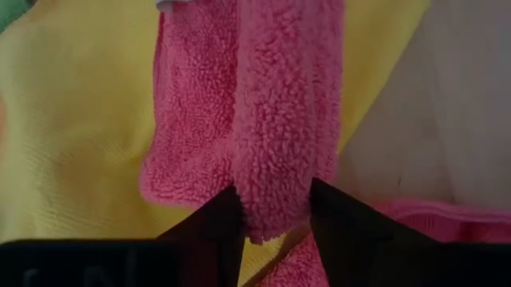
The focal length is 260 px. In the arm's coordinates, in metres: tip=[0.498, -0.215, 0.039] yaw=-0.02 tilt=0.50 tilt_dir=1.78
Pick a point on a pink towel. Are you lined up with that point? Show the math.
Pink towel: pixel (281, 119)
Where the gripper would land: (281, 191)
Error right in the image ≈ 0.000 m
Error up in the image ≈ 0.025 m
Image right, in the arm's axes = (cos(yaw), sin(yaw)) = (cos(-0.02), sin(-0.02)) = (1.000, -0.020)
Image up, in the arm's axes = (-sin(yaw), cos(yaw)) = (0.020, 1.000)
Move = error right × image right + error up × image up = 0.000 × (1.000, -0.020) + 0.025 × (0.020, 1.000) = (0.001, 0.025) m
New position = tip + move = (0.498, -0.215) + (0.001, 0.025) = (0.499, -0.190) m
Length of the move = √(0.001² + 0.025²) = 0.025 m
Lined up (within 0.02 m)? 0.025 ≥ 0.02, so no
